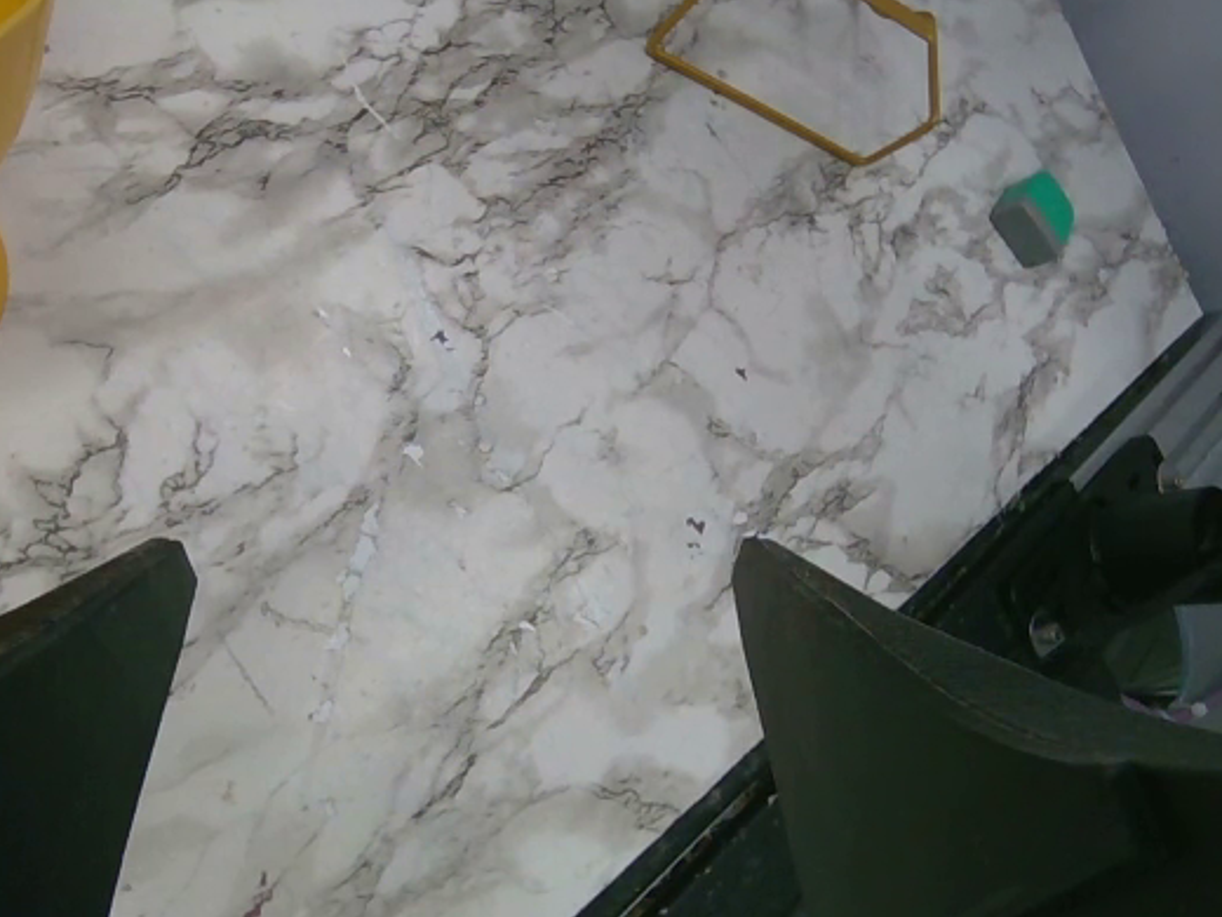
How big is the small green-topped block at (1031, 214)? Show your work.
True size ~ 5.1 cm
Edge pixels: (1014, 183), (1056, 257)
Size in pixels = sqrt((1056 - 1014)**2 + (257 - 183)**2) = 85 px
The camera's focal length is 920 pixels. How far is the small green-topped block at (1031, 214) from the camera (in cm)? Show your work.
Depth = focal length * true size / size in pixels = 920 * 5.1 / 85 = 55.2 cm
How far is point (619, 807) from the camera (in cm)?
35.1
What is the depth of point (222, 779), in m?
0.284
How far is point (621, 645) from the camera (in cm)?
36.5
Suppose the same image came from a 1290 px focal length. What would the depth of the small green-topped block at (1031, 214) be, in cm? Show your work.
Depth = focal length * true size / size in pixels = 1290 * 5.1 / 85 = 77.4 cm
